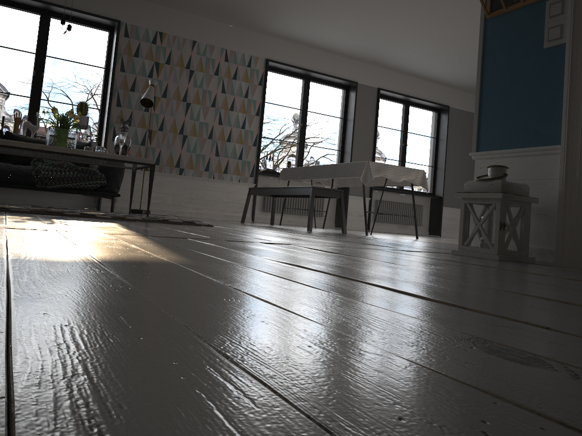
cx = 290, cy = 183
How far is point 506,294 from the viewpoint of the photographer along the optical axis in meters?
1.03

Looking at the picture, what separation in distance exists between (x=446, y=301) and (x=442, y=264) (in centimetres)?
101

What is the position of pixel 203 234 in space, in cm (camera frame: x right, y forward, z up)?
(-43, 246, -25)

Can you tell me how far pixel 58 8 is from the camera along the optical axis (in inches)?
259

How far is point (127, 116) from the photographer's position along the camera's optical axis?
276 inches

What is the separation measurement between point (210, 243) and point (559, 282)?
1.12 m

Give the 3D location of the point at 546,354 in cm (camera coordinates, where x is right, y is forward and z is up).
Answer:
(26, 52, -18)

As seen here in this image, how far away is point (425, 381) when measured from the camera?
1.28 ft

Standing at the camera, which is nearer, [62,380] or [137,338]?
[62,380]

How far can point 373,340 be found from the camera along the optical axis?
521 millimetres

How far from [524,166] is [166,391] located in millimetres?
2727

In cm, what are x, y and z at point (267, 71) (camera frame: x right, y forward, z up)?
(-38, 806, 180)

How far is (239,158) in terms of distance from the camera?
25.7ft

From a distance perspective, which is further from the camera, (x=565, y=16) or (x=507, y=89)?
(x=507, y=89)

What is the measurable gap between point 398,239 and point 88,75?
35507 mm

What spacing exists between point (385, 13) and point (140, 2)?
3.44m

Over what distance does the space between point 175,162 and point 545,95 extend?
220 inches

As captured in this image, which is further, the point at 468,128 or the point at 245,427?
the point at 468,128

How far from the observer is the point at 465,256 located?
2.48 metres

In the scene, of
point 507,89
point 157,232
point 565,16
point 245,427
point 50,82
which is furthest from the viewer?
point 50,82

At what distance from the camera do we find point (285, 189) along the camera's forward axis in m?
5.60

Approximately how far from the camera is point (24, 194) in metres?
6.61

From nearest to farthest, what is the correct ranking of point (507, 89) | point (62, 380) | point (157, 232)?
point (62, 380) → point (157, 232) → point (507, 89)
